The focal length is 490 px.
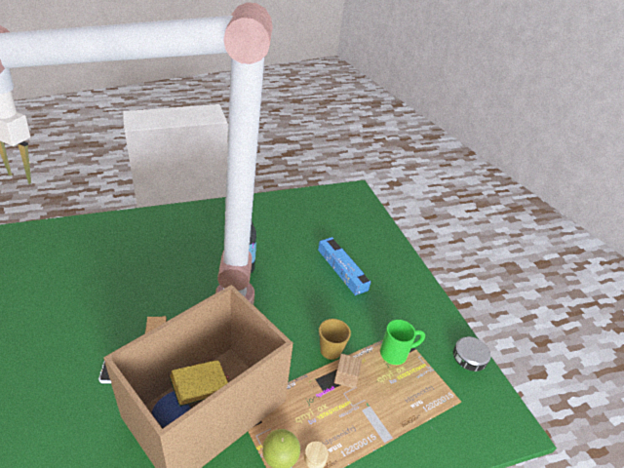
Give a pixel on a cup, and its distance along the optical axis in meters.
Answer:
[334,335], 1.246 meters

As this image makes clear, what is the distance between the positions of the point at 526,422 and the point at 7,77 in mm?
1324

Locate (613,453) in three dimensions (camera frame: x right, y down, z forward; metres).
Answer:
(1.197, 0.875, 2.030)

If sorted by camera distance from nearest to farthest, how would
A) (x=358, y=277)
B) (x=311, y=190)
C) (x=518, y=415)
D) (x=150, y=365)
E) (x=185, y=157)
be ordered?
(x=150, y=365), (x=518, y=415), (x=358, y=277), (x=311, y=190), (x=185, y=157)

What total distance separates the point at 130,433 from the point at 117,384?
0.593 ft

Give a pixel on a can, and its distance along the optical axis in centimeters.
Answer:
(472, 354), 124.1 centimeters

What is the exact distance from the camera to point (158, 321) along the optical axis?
1223mm

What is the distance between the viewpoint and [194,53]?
34.15 inches

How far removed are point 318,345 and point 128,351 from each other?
493 millimetres

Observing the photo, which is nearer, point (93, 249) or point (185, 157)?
point (93, 249)

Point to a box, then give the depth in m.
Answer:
(344, 266), 1.422 m

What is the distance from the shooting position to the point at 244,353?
3.792ft

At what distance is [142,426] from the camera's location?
888 mm

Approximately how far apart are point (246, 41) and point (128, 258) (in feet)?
2.68

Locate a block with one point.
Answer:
(348, 370)

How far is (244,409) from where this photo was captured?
0.98 metres

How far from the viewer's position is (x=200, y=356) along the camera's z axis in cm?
112.3

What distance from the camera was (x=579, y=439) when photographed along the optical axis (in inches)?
81.12

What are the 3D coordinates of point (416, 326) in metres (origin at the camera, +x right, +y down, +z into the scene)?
(0.279, 0.247, 1.335)

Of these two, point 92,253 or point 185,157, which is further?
point 185,157

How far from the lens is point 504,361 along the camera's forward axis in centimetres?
231.4
